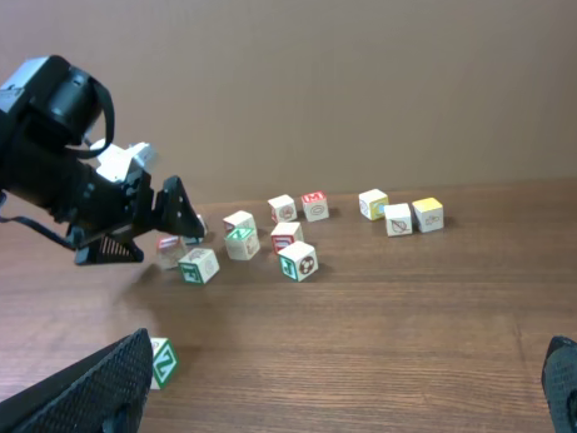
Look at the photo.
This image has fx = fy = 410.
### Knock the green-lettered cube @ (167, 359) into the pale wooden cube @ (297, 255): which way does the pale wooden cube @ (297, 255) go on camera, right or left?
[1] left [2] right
[2] right

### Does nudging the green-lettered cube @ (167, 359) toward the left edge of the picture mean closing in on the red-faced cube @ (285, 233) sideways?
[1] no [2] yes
[1] no

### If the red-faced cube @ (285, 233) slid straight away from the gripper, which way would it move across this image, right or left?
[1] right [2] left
[2] left

